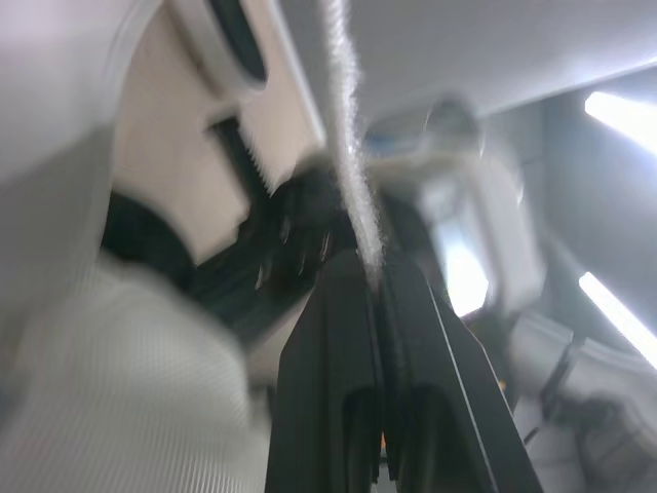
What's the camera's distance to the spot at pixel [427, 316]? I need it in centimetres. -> That's 6.6 centimetres.
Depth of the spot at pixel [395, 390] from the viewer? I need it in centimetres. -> About 6.0 centimetres.
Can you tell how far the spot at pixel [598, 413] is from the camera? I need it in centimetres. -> Looks like 31.6 centimetres.
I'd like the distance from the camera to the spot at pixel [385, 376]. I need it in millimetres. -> It's 63 millimetres away.
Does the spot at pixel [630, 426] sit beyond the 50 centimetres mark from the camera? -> No.
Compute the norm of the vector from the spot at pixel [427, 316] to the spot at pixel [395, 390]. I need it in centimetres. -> I get 1.3 centimetres.
